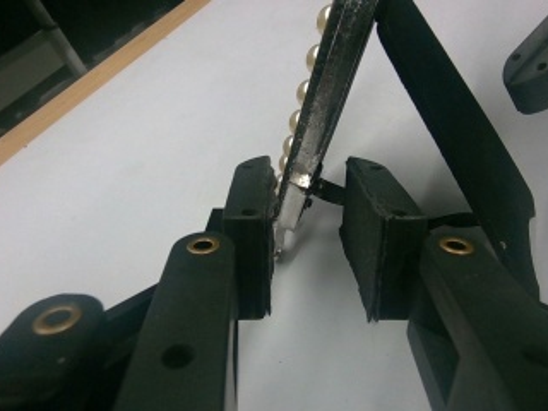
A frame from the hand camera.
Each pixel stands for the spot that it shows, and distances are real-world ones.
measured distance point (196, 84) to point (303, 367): 0.272 m
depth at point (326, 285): 0.177 m
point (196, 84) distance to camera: 0.341 m
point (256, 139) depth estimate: 0.265 m
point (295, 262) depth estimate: 0.189 m
